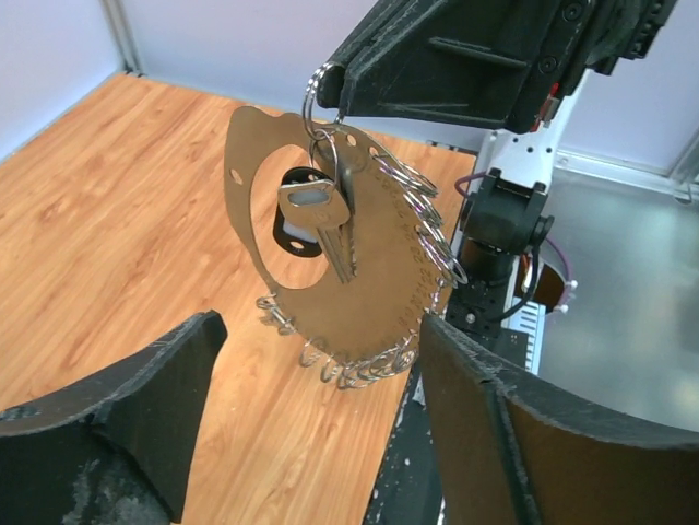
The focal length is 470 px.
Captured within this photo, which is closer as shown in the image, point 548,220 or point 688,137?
point 548,220

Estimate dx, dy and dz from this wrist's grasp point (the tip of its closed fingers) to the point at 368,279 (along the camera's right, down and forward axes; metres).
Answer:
(0.017, -0.013, 0.015)

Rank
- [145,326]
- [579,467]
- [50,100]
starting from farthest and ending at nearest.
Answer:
[50,100]
[145,326]
[579,467]

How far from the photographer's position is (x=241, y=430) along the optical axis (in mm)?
475

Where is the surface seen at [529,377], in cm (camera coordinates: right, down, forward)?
(3.6, 2.3, 9.8)

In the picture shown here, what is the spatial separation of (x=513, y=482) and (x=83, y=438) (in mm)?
69

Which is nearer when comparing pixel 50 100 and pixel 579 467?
pixel 579 467

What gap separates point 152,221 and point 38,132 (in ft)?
1.064

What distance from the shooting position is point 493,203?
504mm

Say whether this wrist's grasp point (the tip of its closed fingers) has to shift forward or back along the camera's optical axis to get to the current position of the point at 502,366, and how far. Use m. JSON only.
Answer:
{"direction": "back", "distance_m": 0.046}

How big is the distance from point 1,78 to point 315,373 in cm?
68.1

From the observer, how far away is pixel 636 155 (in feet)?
2.500

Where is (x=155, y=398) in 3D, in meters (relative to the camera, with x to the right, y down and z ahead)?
(-0.040, 0.028, 0.093)

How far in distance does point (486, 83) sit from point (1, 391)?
0.564 m

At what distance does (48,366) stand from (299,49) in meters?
0.631

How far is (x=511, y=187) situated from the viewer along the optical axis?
19.73 inches

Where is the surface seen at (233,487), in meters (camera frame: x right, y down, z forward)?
(-0.111, 0.214, 0.439)

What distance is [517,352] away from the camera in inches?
21.41

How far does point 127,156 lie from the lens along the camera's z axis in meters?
0.740

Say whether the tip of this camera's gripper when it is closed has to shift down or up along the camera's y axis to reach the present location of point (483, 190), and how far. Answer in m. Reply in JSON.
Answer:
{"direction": "up", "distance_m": 0.094}

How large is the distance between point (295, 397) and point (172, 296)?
8.08 inches

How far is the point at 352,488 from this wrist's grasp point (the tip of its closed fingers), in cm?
35.6

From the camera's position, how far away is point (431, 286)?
0.155 metres

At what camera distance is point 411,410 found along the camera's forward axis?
0.497 m

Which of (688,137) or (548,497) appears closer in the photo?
(548,497)

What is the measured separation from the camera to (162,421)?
9.8cm

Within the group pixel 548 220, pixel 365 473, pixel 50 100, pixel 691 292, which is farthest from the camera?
pixel 50 100
